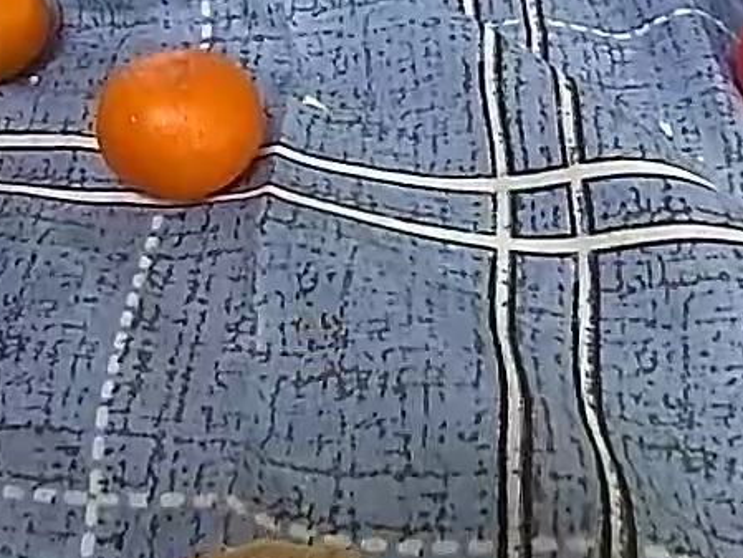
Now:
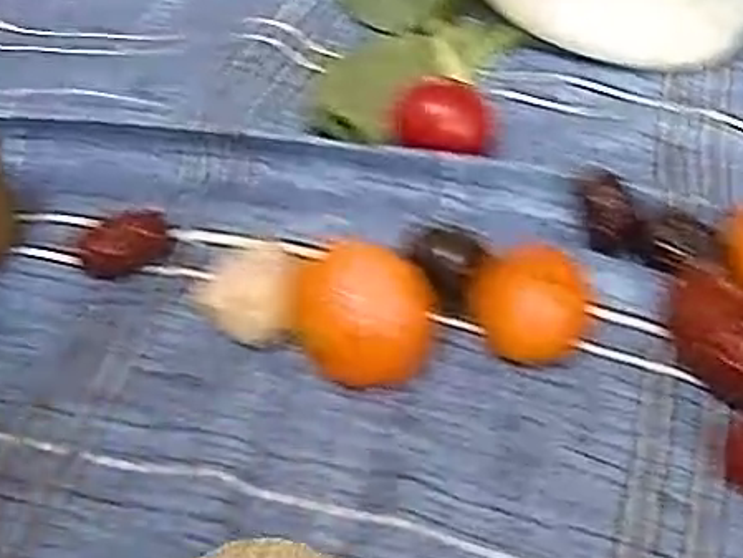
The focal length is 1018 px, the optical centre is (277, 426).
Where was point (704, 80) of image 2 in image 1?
out of view
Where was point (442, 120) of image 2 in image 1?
out of view
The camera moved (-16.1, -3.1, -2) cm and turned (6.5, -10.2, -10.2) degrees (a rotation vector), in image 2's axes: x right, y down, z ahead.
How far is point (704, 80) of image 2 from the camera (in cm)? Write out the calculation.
Match in image 1: out of view, so can't triangulate
Depth: about 35.0 cm
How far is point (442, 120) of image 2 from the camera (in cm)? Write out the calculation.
Match in image 1: out of view, so can't triangulate
Depth: about 30.6 cm
